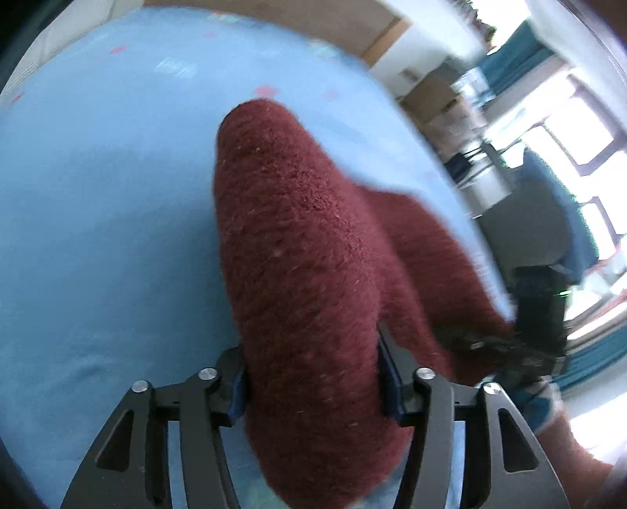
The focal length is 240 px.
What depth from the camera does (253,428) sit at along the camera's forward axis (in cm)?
8.2

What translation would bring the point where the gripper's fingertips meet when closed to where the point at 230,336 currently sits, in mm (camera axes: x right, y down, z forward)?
(-76, 30, 62)

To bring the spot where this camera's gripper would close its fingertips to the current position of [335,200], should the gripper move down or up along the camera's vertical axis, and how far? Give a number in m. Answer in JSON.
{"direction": "up", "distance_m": 0.062}

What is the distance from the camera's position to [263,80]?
438mm

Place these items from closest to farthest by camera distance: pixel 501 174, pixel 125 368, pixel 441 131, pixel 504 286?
pixel 125 368
pixel 504 286
pixel 501 174
pixel 441 131

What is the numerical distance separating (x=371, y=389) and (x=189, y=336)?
0.16 meters

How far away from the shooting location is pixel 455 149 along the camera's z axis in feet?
5.31

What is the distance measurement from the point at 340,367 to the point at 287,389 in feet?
0.07

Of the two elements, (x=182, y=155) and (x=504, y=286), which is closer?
(x=182, y=155)

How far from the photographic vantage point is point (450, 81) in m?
1.20

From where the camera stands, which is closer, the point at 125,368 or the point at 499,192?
the point at 125,368

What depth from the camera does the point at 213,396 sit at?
6.8cm

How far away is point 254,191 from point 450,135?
6.579 ft

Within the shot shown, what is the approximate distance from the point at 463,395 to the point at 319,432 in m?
0.05

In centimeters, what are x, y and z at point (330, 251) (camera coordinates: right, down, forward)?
(0.5, -0.4, 9.0)

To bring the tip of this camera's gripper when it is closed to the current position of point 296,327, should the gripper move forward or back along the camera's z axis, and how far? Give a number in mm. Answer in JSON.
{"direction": "back", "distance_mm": 50}

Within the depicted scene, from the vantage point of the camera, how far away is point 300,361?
7.7 cm

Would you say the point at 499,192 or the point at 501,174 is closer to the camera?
the point at 501,174

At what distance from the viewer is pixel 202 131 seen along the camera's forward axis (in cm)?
27.6

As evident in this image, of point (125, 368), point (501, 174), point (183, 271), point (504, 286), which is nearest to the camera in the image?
point (125, 368)

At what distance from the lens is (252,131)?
0.11 metres

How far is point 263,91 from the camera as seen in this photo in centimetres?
41.2

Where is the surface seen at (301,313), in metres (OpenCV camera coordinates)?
(-0.006, 0.018, 0.082)

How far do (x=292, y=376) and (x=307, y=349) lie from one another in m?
0.01

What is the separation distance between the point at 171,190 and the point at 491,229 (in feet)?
4.12

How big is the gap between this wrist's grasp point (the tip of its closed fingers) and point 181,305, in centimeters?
12.7

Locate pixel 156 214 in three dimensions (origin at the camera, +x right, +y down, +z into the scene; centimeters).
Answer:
(-16.2, -4.8, 20.0)
